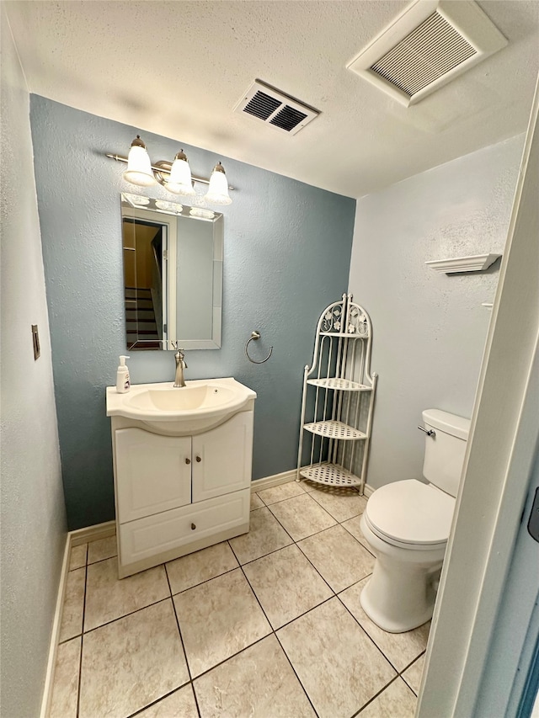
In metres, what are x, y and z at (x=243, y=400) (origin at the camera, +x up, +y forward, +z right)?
(-0.20, 1.43, -0.13)

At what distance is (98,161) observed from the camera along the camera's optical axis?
135cm

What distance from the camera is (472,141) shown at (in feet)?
4.49

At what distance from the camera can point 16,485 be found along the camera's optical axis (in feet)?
2.42

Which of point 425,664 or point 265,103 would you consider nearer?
point 425,664

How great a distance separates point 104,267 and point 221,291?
2.00 feet

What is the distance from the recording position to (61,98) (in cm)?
122

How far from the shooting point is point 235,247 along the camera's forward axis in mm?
1740

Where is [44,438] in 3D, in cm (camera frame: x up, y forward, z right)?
(-30, 110, -85)

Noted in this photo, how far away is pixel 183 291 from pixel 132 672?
161 centimetres

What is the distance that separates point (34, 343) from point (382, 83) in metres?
1.55

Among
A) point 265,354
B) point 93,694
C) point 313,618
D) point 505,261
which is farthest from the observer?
point 265,354

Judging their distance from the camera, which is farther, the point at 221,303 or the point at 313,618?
the point at 221,303

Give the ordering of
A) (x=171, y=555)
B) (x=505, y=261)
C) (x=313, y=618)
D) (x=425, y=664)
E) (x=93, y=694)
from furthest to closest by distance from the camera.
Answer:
(x=171, y=555), (x=313, y=618), (x=93, y=694), (x=425, y=664), (x=505, y=261)

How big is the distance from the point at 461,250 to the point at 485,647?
5.34ft

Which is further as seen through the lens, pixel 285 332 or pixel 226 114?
pixel 285 332

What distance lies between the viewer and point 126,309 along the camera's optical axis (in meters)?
1.51

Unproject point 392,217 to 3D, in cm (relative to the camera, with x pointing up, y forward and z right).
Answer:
(89, 185, 78)

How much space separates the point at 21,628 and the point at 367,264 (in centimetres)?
227

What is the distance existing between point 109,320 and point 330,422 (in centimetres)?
167

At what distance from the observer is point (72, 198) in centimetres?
133

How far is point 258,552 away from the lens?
158cm

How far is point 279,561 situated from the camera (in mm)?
1526
